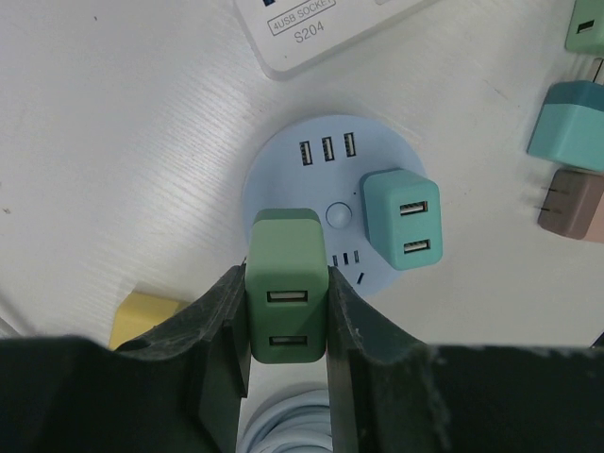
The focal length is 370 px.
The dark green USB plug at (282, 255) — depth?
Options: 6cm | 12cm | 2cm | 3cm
12cm
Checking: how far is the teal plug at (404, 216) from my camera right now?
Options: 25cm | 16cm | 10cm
16cm
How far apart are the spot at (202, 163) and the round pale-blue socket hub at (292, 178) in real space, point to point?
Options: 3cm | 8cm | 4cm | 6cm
6cm
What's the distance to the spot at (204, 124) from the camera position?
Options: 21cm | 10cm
21cm
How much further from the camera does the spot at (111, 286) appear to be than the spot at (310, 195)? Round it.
3cm.
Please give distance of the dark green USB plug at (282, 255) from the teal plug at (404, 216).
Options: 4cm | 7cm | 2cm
7cm
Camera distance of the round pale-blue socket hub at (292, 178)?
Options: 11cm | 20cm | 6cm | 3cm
20cm
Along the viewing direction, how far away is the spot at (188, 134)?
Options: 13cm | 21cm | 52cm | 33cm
21cm
